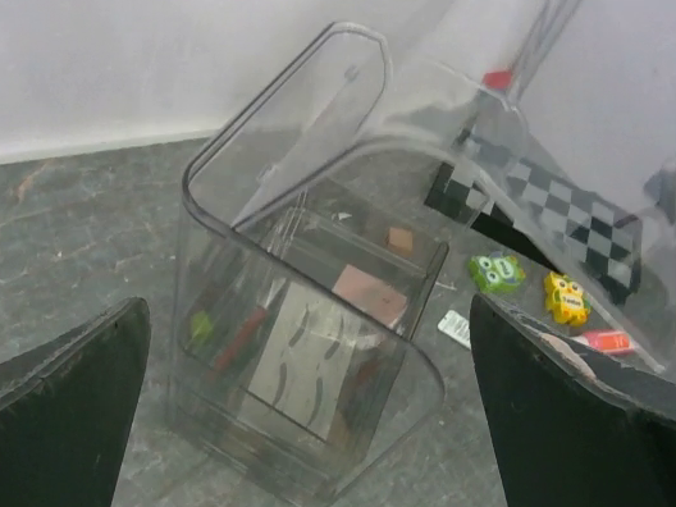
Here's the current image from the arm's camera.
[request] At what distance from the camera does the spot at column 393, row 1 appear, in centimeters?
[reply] 77
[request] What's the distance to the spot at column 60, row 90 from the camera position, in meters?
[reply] 0.65
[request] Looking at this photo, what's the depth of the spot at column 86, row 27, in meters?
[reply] 0.60
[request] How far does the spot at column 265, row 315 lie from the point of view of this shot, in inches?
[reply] 12
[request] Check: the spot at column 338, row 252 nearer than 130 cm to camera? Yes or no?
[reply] yes
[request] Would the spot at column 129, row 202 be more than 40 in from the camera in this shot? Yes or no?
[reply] no
